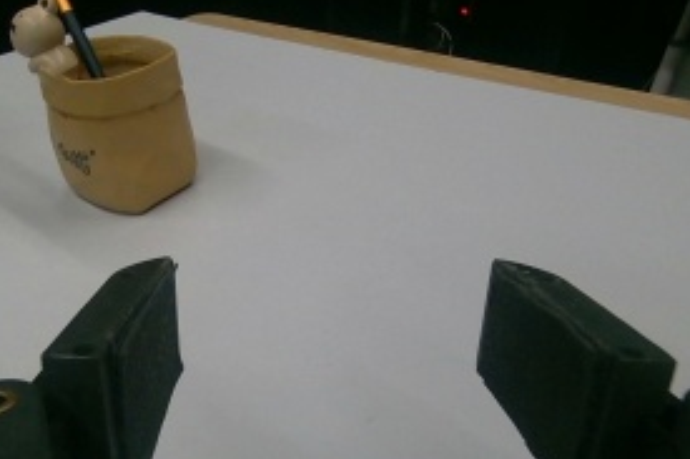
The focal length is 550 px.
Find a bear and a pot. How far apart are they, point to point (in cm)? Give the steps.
Bear: pixel (41, 36), depth ≈ 27.3 cm
Pot: pixel (121, 124), depth ≈ 27.5 cm
Offset in the image plane ≈ 6.0 cm
Depth offset = 27.5 − 27.3 = 0.2 cm
Distance = √(offset in the image plane² + depth offset²) = √(6.0² + 0.2²) = 6.0 cm
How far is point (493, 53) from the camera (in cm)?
164.7
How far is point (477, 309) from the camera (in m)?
0.232
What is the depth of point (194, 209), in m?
0.307
